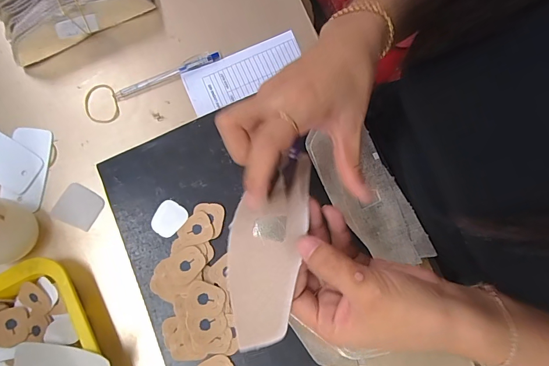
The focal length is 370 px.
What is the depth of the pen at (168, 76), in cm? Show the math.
Edges: (116, 98), (219, 54)
Physical span across the line of sight ≈ 14.0 cm
Span in pixels = √((219 - 116)² + (98 - 54)²) = 112 px
Depth = focal length · physical span / span in pixels = 370 · 14.0 / 112 = 46.2 cm
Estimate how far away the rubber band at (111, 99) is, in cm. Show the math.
Edges: (101, 83), (101, 124)
Physical span across the line of sight ≈ 5.1 cm
Span in pixels = 124 - 83 = 41 px
Depth = focal length · physical span / span in pixels = 370 · 5.1 / 41 = 46.0 cm
